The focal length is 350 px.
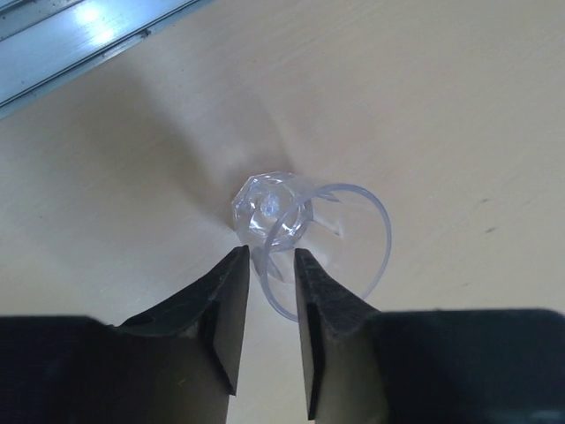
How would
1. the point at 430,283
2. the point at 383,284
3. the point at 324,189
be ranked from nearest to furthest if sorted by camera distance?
the point at 324,189, the point at 383,284, the point at 430,283

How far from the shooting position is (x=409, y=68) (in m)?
0.22

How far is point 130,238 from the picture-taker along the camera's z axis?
6.95 inches

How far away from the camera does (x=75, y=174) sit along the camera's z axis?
0.16m

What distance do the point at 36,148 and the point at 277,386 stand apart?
0.21 metres

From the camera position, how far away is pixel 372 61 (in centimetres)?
20.4

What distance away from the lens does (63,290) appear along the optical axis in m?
0.17

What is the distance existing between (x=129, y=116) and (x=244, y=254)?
0.286 ft

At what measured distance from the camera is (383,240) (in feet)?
0.82

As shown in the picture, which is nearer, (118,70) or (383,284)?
(118,70)

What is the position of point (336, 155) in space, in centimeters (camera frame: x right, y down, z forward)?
(3.2, -3.8, 21.3)

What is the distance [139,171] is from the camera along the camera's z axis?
0.17 meters

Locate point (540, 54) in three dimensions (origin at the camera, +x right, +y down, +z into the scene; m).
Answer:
(0.195, -0.124, 0.261)

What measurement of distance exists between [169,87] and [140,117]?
2.0 cm

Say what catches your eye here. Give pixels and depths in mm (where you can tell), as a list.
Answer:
- metal rail (80, 40): 151 mm
- clear glass (274, 208)

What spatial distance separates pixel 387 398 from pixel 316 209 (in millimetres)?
177

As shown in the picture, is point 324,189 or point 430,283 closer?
point 324,189

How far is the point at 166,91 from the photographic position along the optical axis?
0.537 ft
